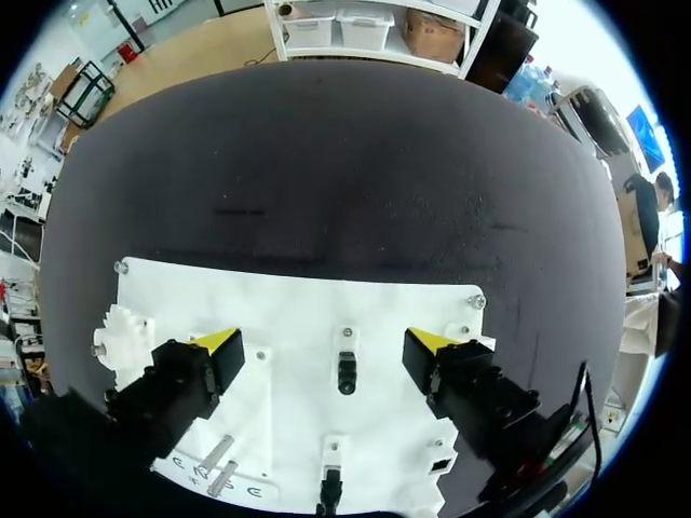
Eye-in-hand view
Is it the small black connector at (348, 372) or the spot at (230, 160) that's closer to the camera?
a) the small black connector at (348, 372) b) the spot at (230, 160)
Answer: a) the small black connector at (348, 372)
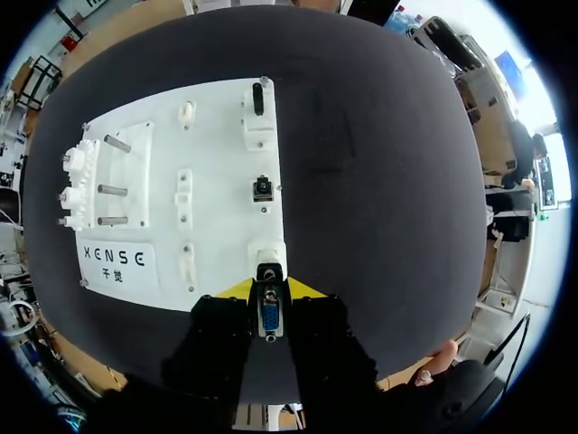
Is it the multi-pin plug at (269, 318) or the spot at (373, 136) that's closer to the camera?
a) the spot at (373, 136) b) the multi-pin plug at (269, 318)
Answer: b) the multi-pin plug at (269, 318)
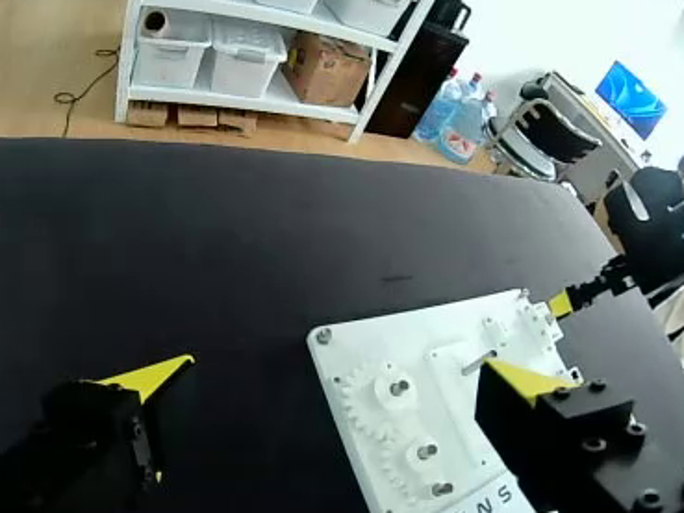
Is it the spot at (436, 471) or the spot at (620, 117) that's closer to the camera?
a) the spot at (436, 471) b) the spot at (620, 117)
Answer: a) the spot at (436, 471)
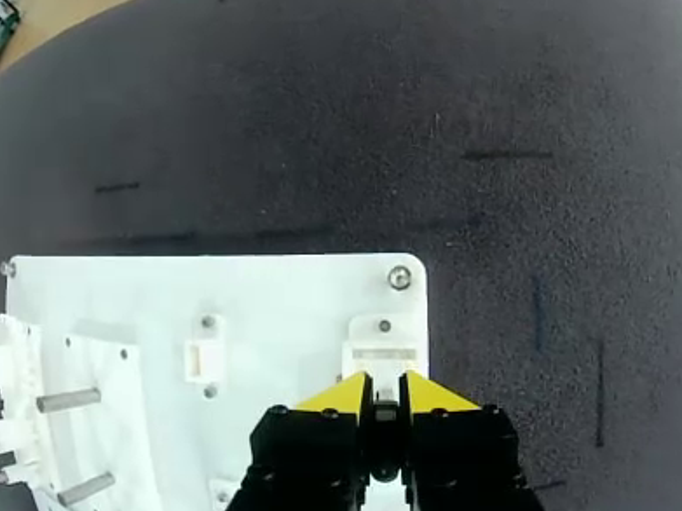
Is it the spot at (194, 398) or the spot at (342, 410) that's closer to the camera?
a) the spot at (342, 410) b) the spot at (194, 398)
Answer: a) the spot at (342, 410)
